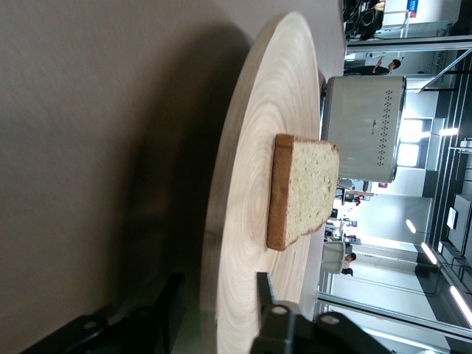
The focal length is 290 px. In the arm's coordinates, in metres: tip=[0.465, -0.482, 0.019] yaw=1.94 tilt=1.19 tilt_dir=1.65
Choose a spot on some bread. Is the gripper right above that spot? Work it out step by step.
Bread: pixel (305, 165)
Where the gripper would land: (220, 288)
Error right in the image ≈ 0.137 m
Error up in the image ≈ 0.036 m
Image right, in the arm's axes = (cos(yaw), sin(yaw)) = (cos(1.94), sin(1.94)) = (-0.361, 0.933)
Image up, in the arm's axes = (-sin(yaw), cos(yaw)) = (-0.933, -0.361)
Move = error right * image right + error up * image up = 0.137 * (-0.361, 0.933) + 0.036 * (-0.933, -0.361) = (-0.083, 0.115) m
New position = tip + move = (0.465, -0.482) + (-0.083, 0.115) = (0.382, -0.367) m
Length of the move = sqrt((-0.083)^2 + 0.115^2) = 0.142 m
Lined up (within 0.02 m)? 0.142 >= 0.02, so no
